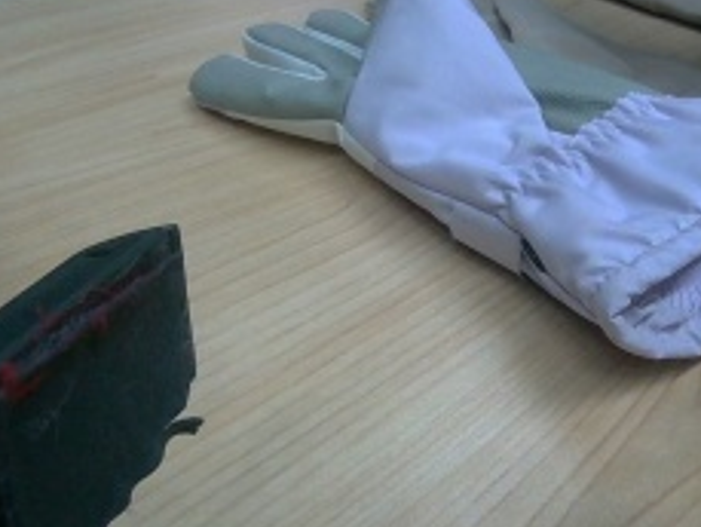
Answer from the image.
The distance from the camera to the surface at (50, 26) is 0.40 m.
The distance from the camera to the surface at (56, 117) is 0.30 m.
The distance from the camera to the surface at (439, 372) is 0.17 m.
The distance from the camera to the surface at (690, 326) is 0.15 m.
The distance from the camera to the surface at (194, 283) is 0.21 m.
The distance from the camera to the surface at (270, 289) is 0.20 m.
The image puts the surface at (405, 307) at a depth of 0.19 m.
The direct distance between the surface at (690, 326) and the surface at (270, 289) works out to 0.12 m.
